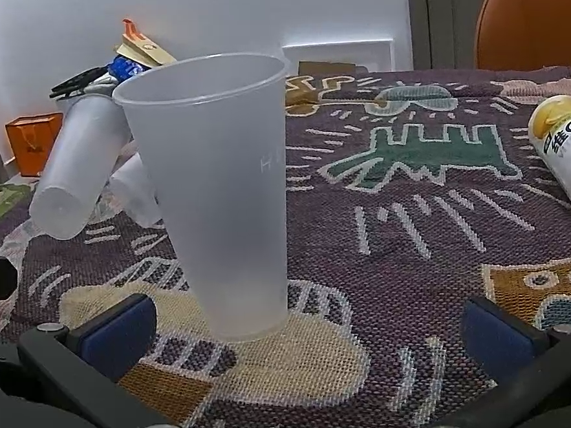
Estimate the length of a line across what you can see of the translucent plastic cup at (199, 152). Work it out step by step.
Real size ≈ 13.7 cm
Edges: (199, 58), (201, 307)
Apparent size = √((201 - 199)² + (307 - 58)²) = 249 px
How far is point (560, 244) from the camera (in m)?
0.29
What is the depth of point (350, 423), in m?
0.21
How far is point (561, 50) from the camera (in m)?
0.81
